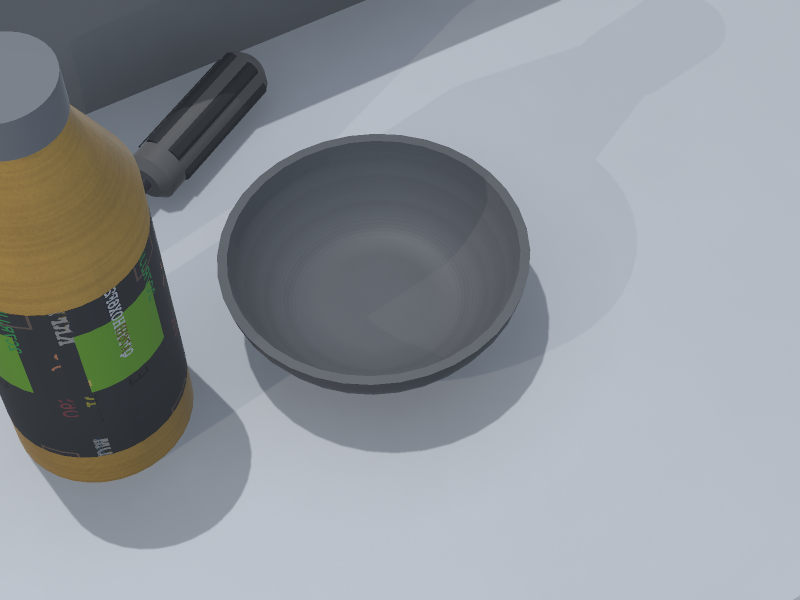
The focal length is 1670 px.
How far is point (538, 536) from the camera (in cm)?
48.3
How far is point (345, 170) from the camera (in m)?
0.539
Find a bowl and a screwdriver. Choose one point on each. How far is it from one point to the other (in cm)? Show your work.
Bowl: at (373, 263), depth ≈ 53.7 cm
Screwdriver: at (199, 123), depth ≈ 55.5 cm
Offset across the image ≈ 7.4 cm
Depth offset = 55.5 − 53.7 = 1.8 cm
Straight-line distance = √(offset across the image² + depth offset²) = √(7.4² + 1.8²) = 7.6 cm
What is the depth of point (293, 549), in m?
0.483
